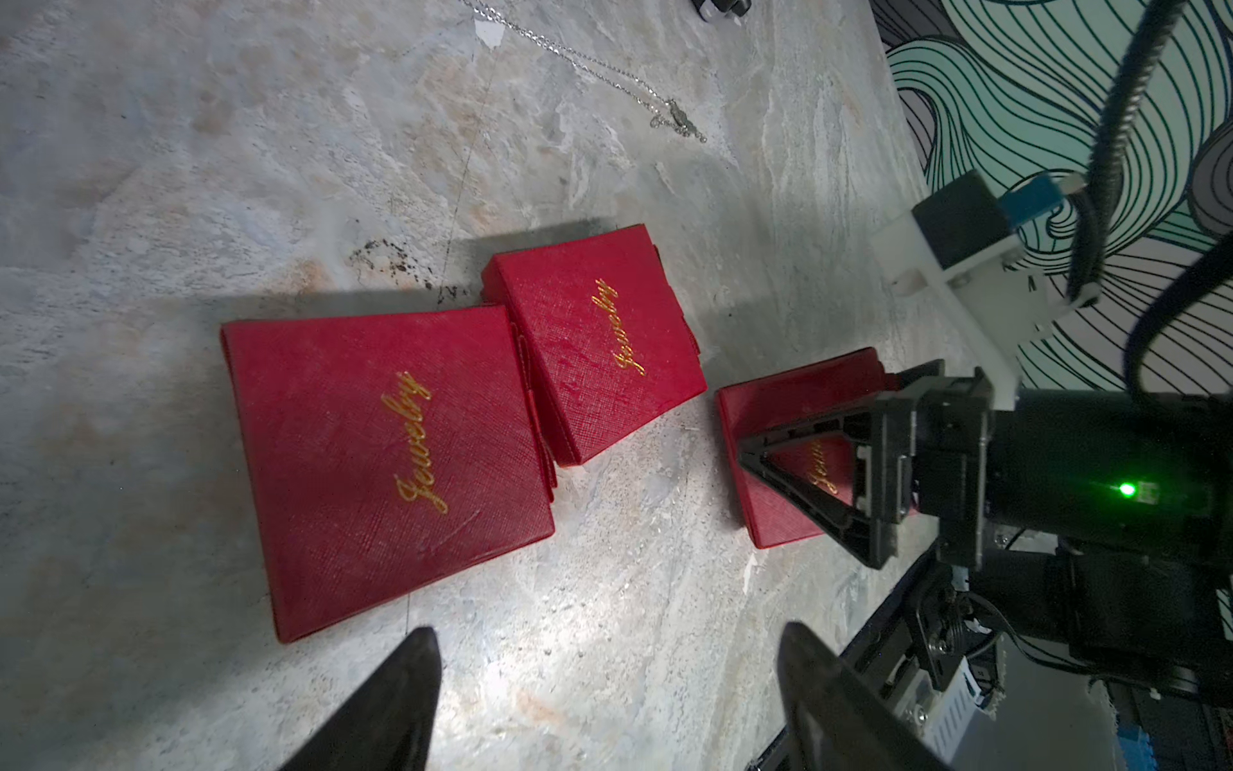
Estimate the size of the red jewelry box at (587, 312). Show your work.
Physical size ≈ 8.3 cm
Endpoints: (558, 244), (637, 428)
Size in the image = √((637 - 558)² + (428 - 244)²) = 200 px
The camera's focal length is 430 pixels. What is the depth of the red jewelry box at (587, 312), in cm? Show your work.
Distance from the camera = focal length · physical size / size in the image = 430 · 8.3 / 200 = 17.8 cm
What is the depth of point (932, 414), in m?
0.179
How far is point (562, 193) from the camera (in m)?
0.235
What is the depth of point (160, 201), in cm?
14.5
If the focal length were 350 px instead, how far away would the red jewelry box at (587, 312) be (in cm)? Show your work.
Distance from the camera = focal length · physical size / size in the image = 350 · 8.3 / 200 = 14.5 cm
